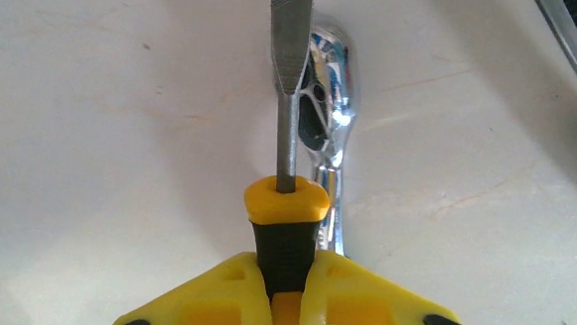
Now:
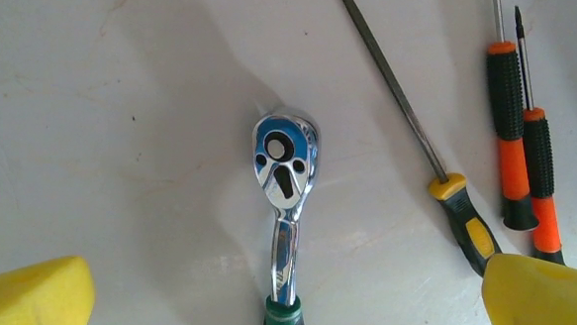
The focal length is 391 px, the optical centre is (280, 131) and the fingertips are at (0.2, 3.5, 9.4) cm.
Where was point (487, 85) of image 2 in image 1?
out of view
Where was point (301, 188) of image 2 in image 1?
[327, 122]
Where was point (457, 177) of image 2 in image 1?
out of view
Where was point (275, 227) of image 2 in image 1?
[315, 174]
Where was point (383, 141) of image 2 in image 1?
[473, 54]
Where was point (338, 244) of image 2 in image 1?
[413, 202]
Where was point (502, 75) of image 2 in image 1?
out of view
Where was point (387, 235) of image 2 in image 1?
[490, 195]
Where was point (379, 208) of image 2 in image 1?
[475, 156]
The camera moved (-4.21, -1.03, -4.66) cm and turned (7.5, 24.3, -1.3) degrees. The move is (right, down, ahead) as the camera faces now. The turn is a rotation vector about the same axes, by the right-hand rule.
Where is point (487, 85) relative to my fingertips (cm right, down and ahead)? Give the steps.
Same point in image 1: out of view, so can't triangulate
Depth ≈ 18.4 cm
Right of the camera = (x − centre x) × depth / focal length = (487 − 280) × 18.4 / 391 = 9.7 cm
Down from the camera = (y − centre y) × depth / focal length = (85 − 131) × 18.4 / 391 = -2.2 cm
Offset = (right, down, depth) − fingertips = (9.7, -2.2, 18.4) − (0.2, 3.5, 9.4) = (9.5, -5.7, 9.0) cm
Between the fingers? no
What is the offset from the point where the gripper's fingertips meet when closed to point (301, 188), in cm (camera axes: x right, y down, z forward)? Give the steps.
Same point in image 1: (327, 122)
Lens distortion: small
Corrected for the turn = (327, 122) rotated by (-7.5, -24.3, 1.3) degrees = (156, 174)
Parallax in x = 156 − 301 = -145 px
Pixels from centre = 156 − 280 = -124 px
Depth = (focal length × move right − pixels from centre × move ahead) / parallax = (391 × (-4.21) − (-124) × (-4.66)) / (-145) = (-1646.11 − 577.84) / (-145) = -2223.95 / (-145) = 15.3 cm
Right of the camera = (x − centre x) × depth / focal length = (301 − 280) × 15.3 / 391 = 0.8 cm
Down from the camera = (y − centre y) × depth / focal length = (188 − 131) × 15.3 / 391 = 2.2 cm
Offset = (right, down, depth) − fingertips = (0.8, 2.2, 15.3) − (0.2, 3.5, 9.4) = (0.6, -1.3, 5.9) cm
Between the fingers? no
